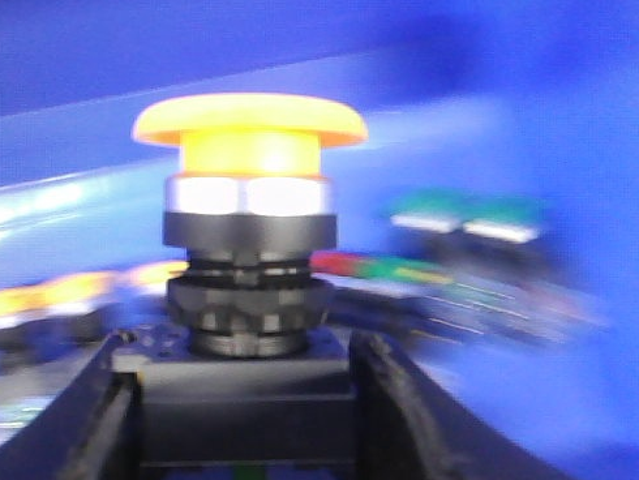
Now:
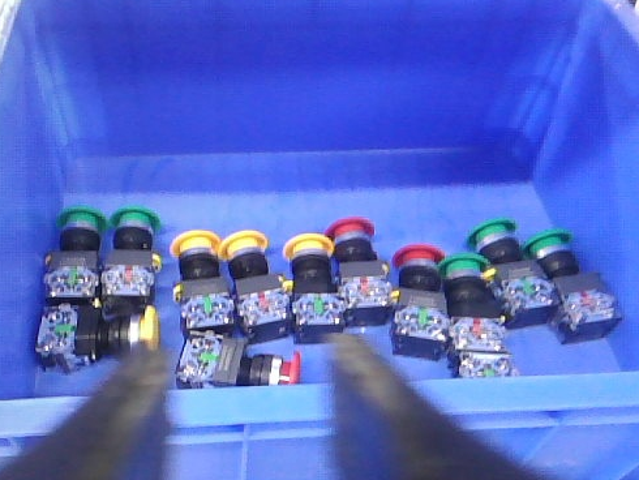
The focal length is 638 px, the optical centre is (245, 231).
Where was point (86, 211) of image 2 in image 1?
out of view
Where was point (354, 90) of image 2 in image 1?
[190, 7]
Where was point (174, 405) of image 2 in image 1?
out of view
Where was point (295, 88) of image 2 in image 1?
[95, 18]
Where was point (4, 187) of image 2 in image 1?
out of view
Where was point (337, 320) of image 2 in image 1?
hidden
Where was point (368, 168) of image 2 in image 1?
hidden
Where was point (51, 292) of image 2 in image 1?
out of view
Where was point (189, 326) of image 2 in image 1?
hidden
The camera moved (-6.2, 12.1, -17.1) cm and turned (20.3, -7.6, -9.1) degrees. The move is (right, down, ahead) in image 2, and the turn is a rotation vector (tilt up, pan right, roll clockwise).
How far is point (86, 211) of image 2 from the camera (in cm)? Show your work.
In image 1: out of view, so can't triangulate
Depth ≈ 47.7 cm
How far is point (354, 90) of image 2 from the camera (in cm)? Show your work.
In image 1: (190, 7)
Lens distortion: small
Corrected for the turn = (190, 7) rotated by (-20.3, 7.6, 9.1) degrees = (293, 242)
Shift in y = 242 - 90 = 152 px
Pixels from centre = 242 - 231 = 11 px
Depth = (focal length · move down - pixels from centre · move ahead) / shift = (638 · 12.1 - 11 · (-17.1)) / 152 = (7719.8 - (-188.1)) / 152 = 7907.9 / 152 = 52.0 cm
